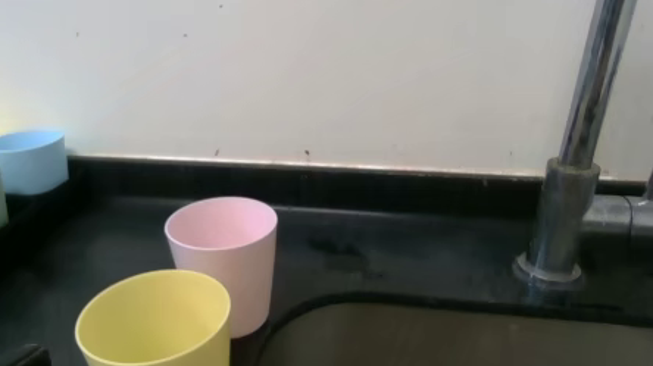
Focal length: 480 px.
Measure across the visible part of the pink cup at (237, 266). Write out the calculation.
Real span ≈ 6.7 cm
Edges: (176, 263), (273, 269)
Span in pixels = √((273 - 176)² + (269 - 263)²) = 97 px
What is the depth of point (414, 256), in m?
0.440
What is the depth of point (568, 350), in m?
0.333
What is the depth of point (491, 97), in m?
0.456
